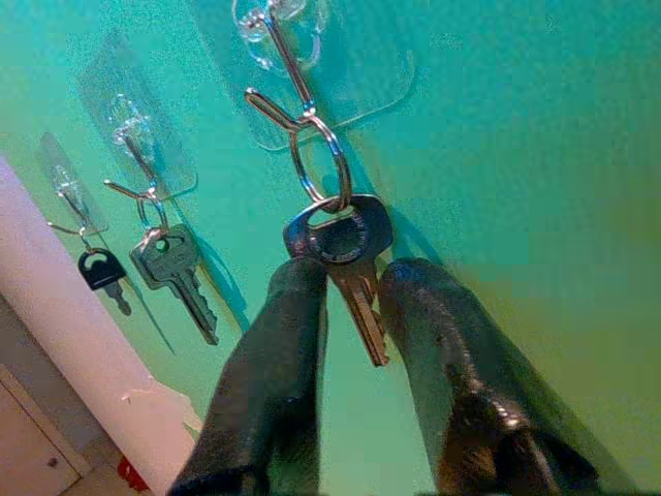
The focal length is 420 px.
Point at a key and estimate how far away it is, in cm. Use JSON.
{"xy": [166, 258], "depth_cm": 16.0}
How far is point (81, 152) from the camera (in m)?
0.194
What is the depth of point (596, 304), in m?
0.083
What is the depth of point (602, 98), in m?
0.065
